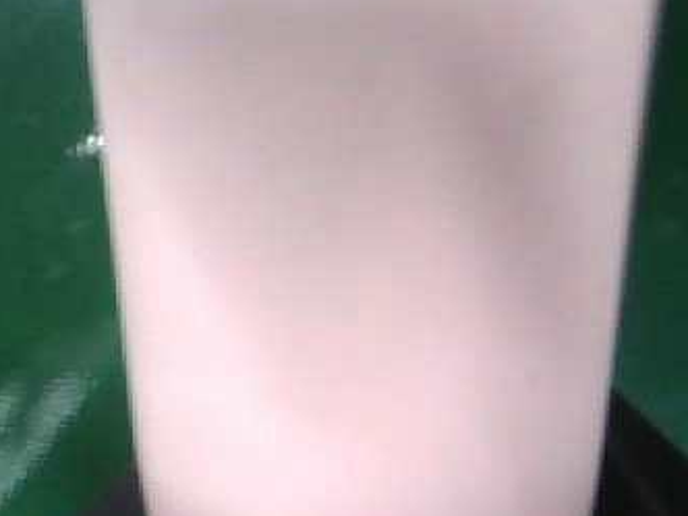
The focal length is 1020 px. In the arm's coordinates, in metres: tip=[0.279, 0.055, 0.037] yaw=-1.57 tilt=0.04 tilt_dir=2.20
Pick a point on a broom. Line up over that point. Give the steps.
Broom: at (374, 162)
Spot straight below the gripper: (393, 464)
Offset right in the image ~ -0.002 m
Offset up in the image ~ 0.048 m
Image right, in the arm's axes = (cos(yaw), sin(yaw)) = (cos(-1.57), sin(-1.57)) = (0.001, -1.000)
Image up, in the arm's axes = (-sin(yaw), cos(yaw)) = (1.000, 0.001)
Move = offset right * image right + offset up * image up = -0.002 * (0.001, -1.000) + 0.048 * (1.000, 0.001) = (0.048, 0.002) m
Target = tip + move = (0.279, 0.055) + (0.048, 0.002) = (0.327, 0.057) m
Distance to move = sqrt(0.048**2 + 0.002**2) = 0.048 m
Lined up before the move (within 0.02 m)? 0.048 >= 0.02, so no
